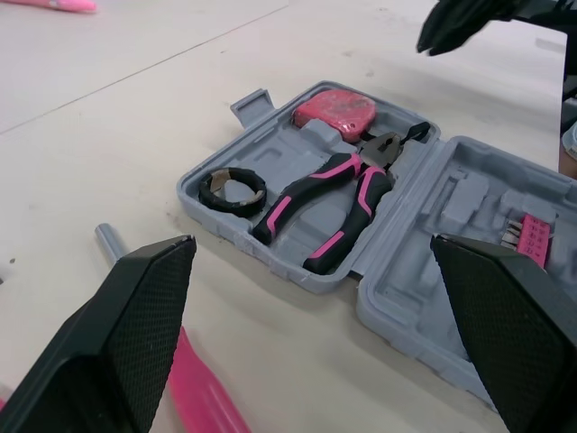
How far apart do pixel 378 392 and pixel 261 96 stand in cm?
22.6

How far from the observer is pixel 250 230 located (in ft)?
0.695

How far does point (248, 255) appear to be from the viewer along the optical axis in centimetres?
21.6

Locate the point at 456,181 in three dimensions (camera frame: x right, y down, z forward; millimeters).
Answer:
(127, -26, 263)

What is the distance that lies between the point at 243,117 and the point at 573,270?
0.243 m

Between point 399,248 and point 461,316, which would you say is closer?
point 461,316

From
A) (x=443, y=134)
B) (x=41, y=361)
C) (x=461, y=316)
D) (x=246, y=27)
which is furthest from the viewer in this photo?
(x=246, y=27)

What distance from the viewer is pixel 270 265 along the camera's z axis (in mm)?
199

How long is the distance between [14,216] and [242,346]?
0.171 meters

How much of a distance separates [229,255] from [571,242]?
0.224 meters

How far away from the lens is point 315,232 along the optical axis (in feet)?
0.741

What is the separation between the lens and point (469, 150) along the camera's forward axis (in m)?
0.287

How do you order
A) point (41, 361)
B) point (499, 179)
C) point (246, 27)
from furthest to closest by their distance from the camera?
point (246, 27) > point (499, 179) > point (41, 361)

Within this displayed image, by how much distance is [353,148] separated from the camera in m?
0.281

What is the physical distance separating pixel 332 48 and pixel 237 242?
0.344m

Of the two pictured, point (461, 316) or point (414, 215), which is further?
point (414, 215)

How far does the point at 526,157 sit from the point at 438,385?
9.84 inches

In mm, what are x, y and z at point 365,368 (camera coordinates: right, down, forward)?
(39, 76, 176)

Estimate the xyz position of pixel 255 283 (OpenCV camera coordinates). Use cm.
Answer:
(-1.8, 3.9, 20.6)

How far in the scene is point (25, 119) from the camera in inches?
11.64

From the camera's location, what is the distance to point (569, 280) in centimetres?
20.8

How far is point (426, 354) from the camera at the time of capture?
0.541 feet
